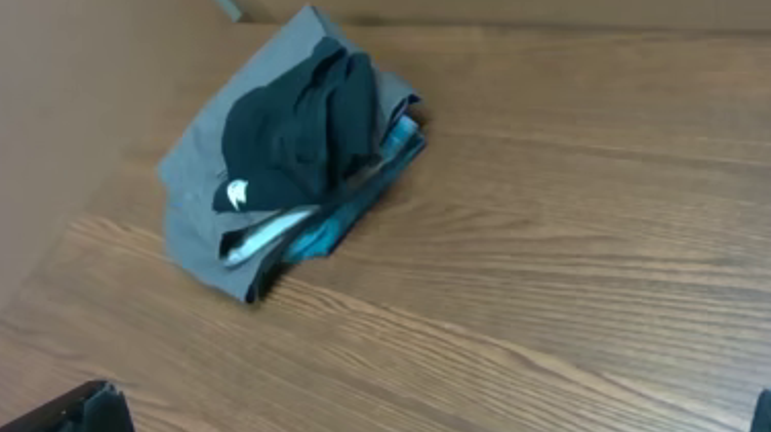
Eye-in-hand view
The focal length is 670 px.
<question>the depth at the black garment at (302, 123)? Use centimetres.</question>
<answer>About 65.7 cm from the camera.</answer>
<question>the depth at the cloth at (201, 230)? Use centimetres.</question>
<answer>About 69.0 cm from the camera.</answer>
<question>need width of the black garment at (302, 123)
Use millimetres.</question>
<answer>My estimate is 202 mm.</answer>
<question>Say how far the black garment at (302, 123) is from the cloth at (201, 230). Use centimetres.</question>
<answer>That's roughly 15.8 cm.</answer>
